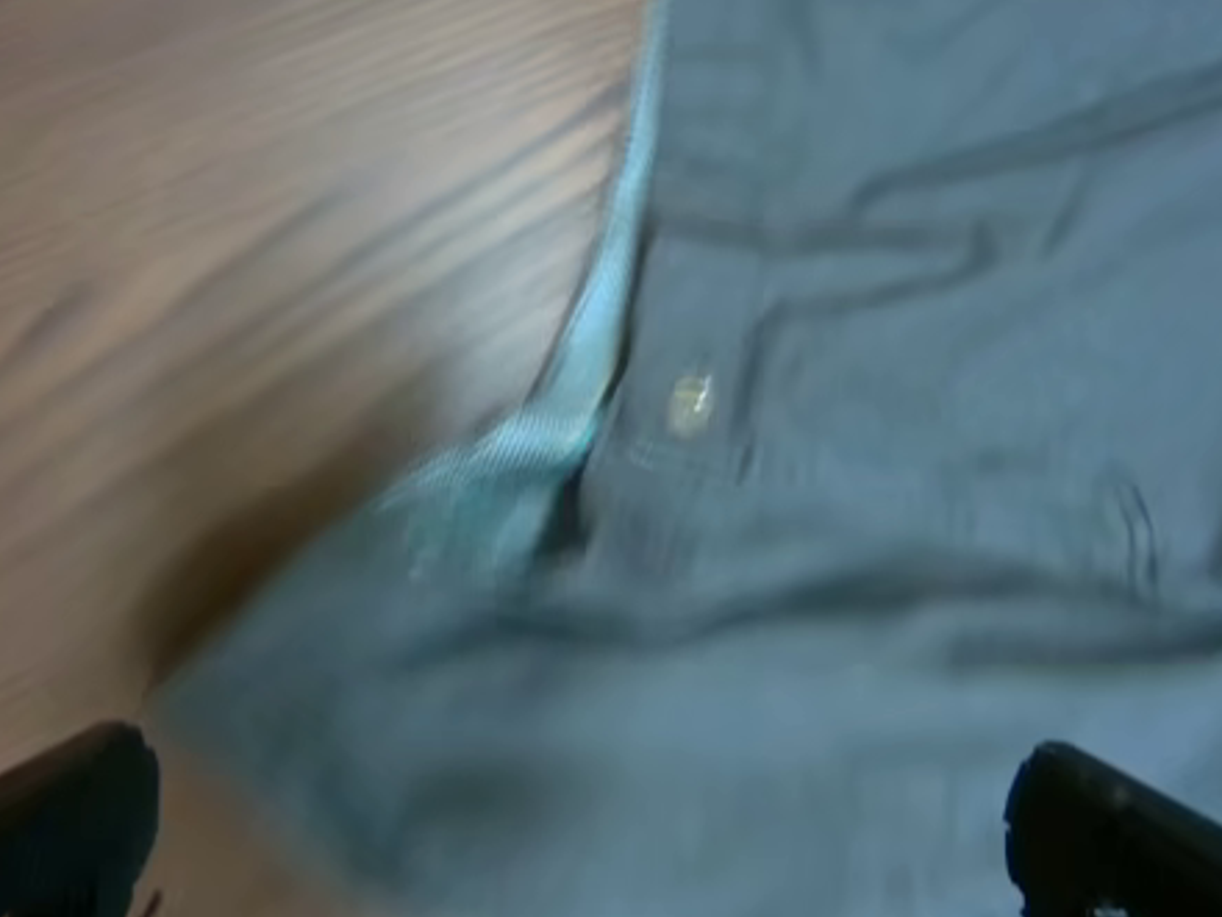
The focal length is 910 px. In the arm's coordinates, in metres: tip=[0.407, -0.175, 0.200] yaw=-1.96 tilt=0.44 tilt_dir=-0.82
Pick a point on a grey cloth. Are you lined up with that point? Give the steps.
Grey cloth: at (1040, 484)
Spot straight below the gripper: (465, 518)
Offset right in the picture ≈ 0.213 m
Offset up in the picture ≈ 0.010 m
Picture right, in the arm's axes = (cos(yaw), sin(yaw)) = (cos(-1.96), sin(-1.96)) = (-0.379, -0.925)
Picture up, in the arm's axes = (-sin(yaw), cos(yaw)) = (0.925, -0.379)
Move = offset right × picture right + offset up × picture up = 0.213 × (-0.379, -0.925) + 0.010 × (0.925, -0.379) = (-0.071, -0.201) m
Target = tip + move = (0.407, -0.175) + (-0.071, -0.201) = (0.336, -0.376) m
Length of the move = √((-0.071)² + (-0.201)²) = 0.213 m
Lined up (within 0.02 m)? 0.213 ≥ 0.02, so no
